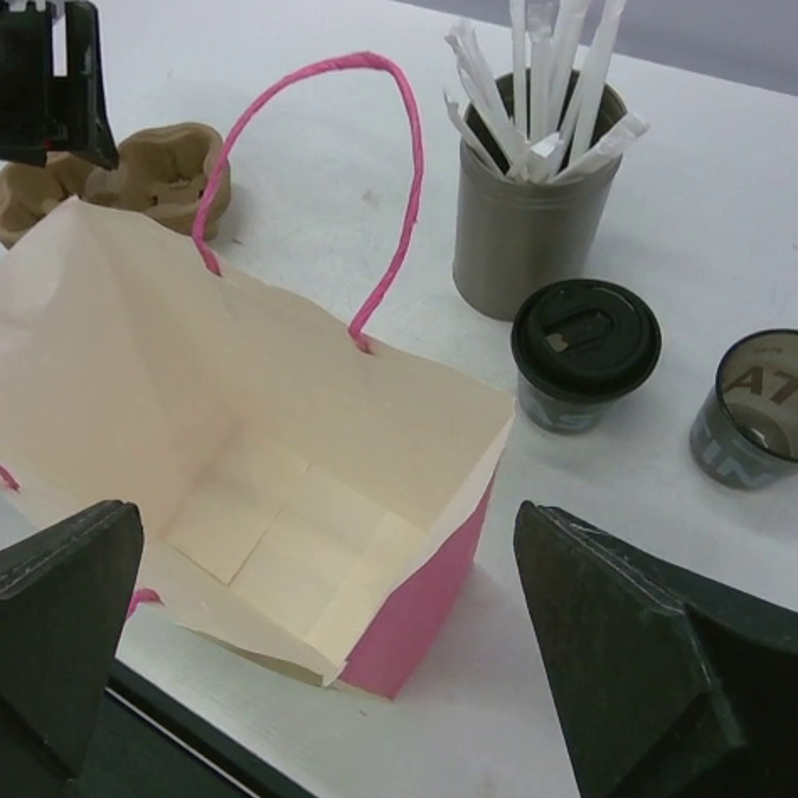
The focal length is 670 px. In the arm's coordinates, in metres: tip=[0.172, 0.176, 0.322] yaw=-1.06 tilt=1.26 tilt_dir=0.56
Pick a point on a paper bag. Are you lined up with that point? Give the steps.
Paper bag: at (307, 472)
Spot straight below the gripper: (386, 611)
Gap right in the image: about -0.058 m
Gap up in the image: about 0.103 m
Image right, in the arm's axes = (cos(yaw), sin(yaw)) = (cos(-1.06), sin(-1.06)) = (0.489, -0.872)
Image up, in the arm's axes = (-sin(yaw), cos(yaw)) = (0.872, 0.489)
Move = gap right * image right + gap up * image up = -0.058 * (0.489, -0.872) + 0.103 * (0.872, 0.489) = (0.061, 0.101) m
New position = tip + move = (0.172, 0.176) + (0.061, 0.101) = (0.233, 0.277) m
Distance to move = sqrt(0.061^2 + 0.101^2) = 0.118 m
Lined up (within 0.02 m)? 0.118 >= 0.02, so no
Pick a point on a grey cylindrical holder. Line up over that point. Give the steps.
Grey cylindrical holder: at (524, 234)
Spot straight below the gripper: (386, 611)
Gap right in the image: about 0.102 m
Gap up in the image: about 0.232 m
Image right, in the arm's axes = (cos(yaw), sin(yaw)) = (cos(-1.06), sin(-1.06)) = (0.489, -0.872)
Image up, in the arm's axes = (-sin(yaw), cos(yaw)) = (0.872, 0.489)
Move = gap right * image right + gap up * image up = 0.102 * (0.489, -0.872) + 0.232 * (0.872, 0.489) = (0.252, 0.025) m
New position = tip + move = (0.172, 0.176) + (0.252, 0.025) = (0.424, 0.201) m
Distance to move = sqrt(0.252^2 + 0.025^2) = 0.253 m
Already lined up (within 0.02 m)? 0.253 >= 0.02, so no
